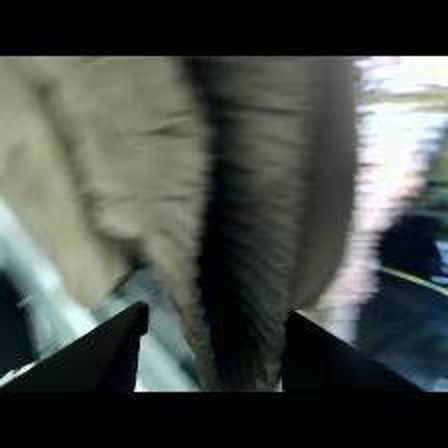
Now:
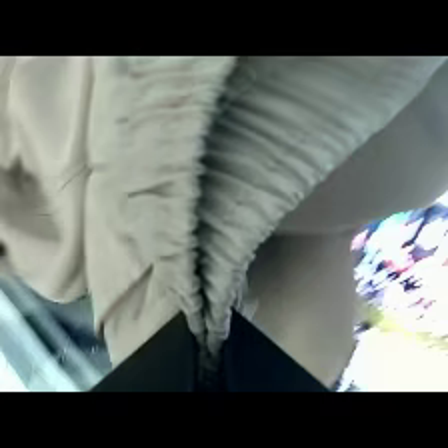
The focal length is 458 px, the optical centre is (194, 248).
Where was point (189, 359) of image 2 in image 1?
on the gripper
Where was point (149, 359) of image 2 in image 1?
on the gripper
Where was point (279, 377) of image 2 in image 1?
on the gripper
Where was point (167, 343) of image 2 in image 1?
on the gripper
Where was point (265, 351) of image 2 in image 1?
on the gripper
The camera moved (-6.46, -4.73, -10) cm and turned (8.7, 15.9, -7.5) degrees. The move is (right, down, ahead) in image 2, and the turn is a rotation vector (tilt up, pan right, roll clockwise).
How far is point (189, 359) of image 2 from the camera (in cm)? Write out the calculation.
Match in image 1: it moves with the camera, so can't triangulate
Depth ≈ 12.0 cm
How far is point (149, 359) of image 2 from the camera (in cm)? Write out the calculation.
Match in image 1: it moves with the camera, so can't triangulate
Depth ≈ 11.7 cm
